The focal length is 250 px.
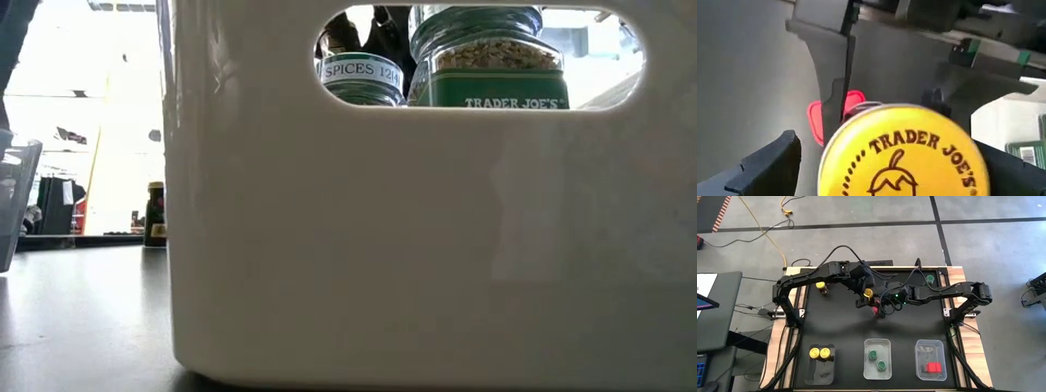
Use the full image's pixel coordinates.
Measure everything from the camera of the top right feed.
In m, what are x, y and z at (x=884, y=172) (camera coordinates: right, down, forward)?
(0.003, 0.021, 0.069)

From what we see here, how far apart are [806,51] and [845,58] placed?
27.6cm

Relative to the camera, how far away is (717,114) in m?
0.33

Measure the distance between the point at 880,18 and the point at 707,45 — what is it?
0.34 m

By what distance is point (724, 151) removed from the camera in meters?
0.32

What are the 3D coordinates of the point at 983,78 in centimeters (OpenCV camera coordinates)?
(4.7, -0.9, 11.2)

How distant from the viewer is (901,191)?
0.07 meters

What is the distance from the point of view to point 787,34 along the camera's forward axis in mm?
369

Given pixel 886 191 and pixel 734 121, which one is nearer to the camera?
pixel 886 191

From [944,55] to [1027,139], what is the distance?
0.571ft

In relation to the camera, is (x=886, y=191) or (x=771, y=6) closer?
(x=886, y=191)

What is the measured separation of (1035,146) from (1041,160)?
1.9cm

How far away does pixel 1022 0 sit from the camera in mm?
59

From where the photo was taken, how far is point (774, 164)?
72 mm

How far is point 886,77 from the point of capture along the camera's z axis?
380 mm

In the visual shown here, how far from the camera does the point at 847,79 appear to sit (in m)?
0.12
